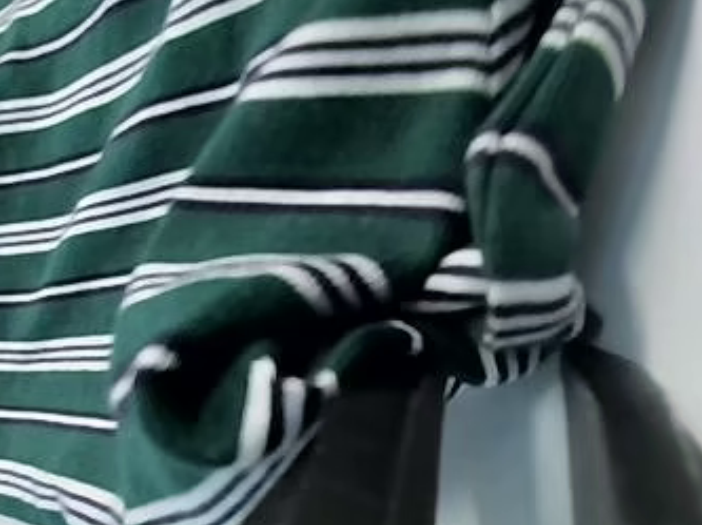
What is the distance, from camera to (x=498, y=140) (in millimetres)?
82

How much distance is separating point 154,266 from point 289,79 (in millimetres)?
39

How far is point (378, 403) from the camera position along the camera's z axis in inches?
2.87

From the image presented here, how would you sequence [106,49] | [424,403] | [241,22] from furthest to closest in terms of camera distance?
1. [106,49]
2. [241,22]
3. [424,403]

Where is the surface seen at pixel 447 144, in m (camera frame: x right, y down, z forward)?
(0.014, -0.017, 0.092)

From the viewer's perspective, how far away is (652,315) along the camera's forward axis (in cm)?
8.7

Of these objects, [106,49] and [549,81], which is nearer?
[549,81]

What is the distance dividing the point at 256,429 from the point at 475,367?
29 millimetres

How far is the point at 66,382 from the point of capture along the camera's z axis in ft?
0.624

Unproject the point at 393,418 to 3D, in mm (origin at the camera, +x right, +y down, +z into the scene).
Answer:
(5, 17, 71)

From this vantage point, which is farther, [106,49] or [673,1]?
[106,49]

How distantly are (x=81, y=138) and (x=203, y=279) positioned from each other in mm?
126

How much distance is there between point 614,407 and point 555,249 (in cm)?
2.3

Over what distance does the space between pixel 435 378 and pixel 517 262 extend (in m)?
0.018

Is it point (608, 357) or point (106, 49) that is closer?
point (608, 357)

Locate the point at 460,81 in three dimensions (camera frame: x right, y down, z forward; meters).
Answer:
(0.016, -0.026, 0.092)

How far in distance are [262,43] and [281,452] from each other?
85mm

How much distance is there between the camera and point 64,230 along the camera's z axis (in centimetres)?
20.6

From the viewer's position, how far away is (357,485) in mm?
64

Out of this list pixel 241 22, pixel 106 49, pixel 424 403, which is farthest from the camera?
pixel 106 49

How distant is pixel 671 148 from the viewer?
0.087 metres

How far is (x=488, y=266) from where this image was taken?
0.269ft

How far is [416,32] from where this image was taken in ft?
0.313
